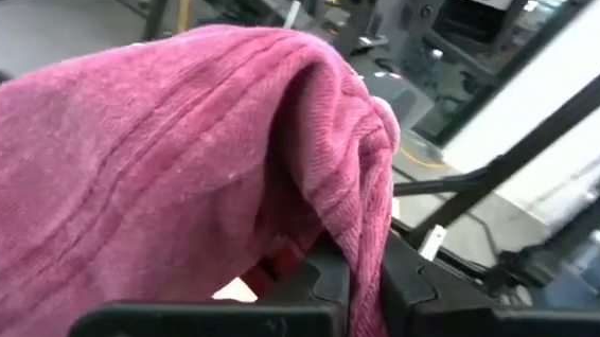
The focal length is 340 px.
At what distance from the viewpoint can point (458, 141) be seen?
11.677 feet

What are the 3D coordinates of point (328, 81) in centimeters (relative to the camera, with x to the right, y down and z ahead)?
(0.7, -2.3, 8.9)

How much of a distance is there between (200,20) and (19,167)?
3.23m

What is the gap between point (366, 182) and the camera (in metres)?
0.09

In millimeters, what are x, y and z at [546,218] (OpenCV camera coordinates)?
(2513, 513, 3384)

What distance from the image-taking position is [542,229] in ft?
11.77

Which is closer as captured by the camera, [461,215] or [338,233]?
[338,233]

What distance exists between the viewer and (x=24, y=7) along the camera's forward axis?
2.05m

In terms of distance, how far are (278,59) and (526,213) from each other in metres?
4.41

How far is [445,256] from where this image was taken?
32.58 inches

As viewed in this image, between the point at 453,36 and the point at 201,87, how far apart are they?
0.20 meters

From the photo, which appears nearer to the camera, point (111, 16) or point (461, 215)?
point (461, 215)

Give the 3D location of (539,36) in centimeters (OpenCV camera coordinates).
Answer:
(216.2, -119.4, 301.5)

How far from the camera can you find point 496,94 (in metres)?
3.29

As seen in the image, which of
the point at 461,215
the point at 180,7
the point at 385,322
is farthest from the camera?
the point at 180,7

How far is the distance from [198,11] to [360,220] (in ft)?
11.17

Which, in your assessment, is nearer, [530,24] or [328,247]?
[328,247]

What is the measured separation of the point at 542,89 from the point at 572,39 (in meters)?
0.45

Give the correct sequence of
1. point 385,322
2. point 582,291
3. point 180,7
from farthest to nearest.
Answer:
point 180,7
point 582,291
point 385,322

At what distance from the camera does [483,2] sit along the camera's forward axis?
0.677ft

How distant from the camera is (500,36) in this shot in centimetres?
21.2

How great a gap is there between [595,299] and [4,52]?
329.5cm

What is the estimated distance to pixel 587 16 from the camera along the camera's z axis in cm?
277.1
